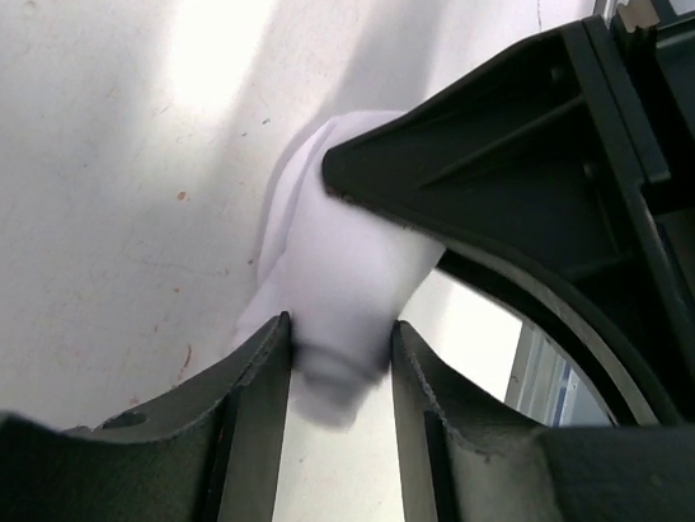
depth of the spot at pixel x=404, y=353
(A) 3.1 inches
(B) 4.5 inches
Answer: (B) 4.5 inches
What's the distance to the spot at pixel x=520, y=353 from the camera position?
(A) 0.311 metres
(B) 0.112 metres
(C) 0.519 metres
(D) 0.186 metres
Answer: (A) 0.311 metres
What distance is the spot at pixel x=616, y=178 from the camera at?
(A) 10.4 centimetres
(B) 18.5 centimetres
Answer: (A) 10.4 centimetres
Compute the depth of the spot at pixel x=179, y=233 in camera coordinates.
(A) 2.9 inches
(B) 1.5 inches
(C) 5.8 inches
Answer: (C) 5.8 inches
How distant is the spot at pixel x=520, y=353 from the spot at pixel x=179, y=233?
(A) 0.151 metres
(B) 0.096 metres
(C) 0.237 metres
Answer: (C) 0.237 metres
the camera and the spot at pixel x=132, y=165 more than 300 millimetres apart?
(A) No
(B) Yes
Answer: (A) No
